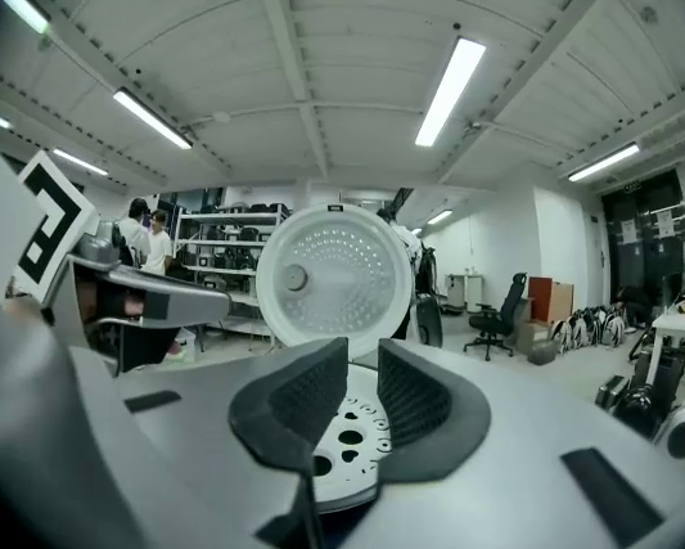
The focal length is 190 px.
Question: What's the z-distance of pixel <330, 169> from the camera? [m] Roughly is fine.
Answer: 3.1

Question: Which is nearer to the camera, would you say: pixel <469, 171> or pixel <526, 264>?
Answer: pixel <526, 264>

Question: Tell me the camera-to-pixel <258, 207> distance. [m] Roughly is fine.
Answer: 2.9

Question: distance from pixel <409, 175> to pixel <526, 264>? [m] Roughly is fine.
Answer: 2.5

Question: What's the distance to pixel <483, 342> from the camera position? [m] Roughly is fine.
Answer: 2.2

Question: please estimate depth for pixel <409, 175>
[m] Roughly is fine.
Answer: 3.0

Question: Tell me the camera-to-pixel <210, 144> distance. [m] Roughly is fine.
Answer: 2.4

